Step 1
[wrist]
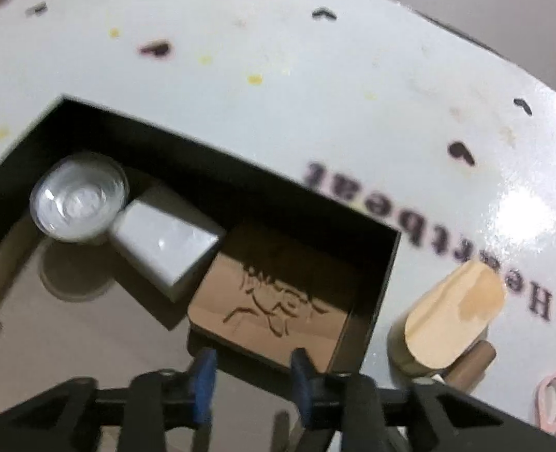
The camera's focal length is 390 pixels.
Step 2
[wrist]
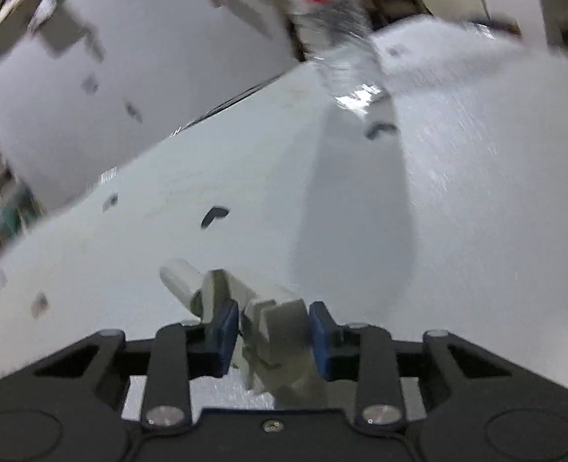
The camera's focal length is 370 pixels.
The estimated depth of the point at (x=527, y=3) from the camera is 108 centimetres.
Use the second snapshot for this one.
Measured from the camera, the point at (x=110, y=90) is 108 centimetres away.
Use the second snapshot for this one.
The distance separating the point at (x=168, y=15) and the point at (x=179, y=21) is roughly 4 centimetres.
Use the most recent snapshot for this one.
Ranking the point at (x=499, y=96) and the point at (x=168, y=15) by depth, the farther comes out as the point at (x=168, y=15).
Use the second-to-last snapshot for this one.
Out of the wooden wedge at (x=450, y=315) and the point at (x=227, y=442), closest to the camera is the point at (x=227, y=442).
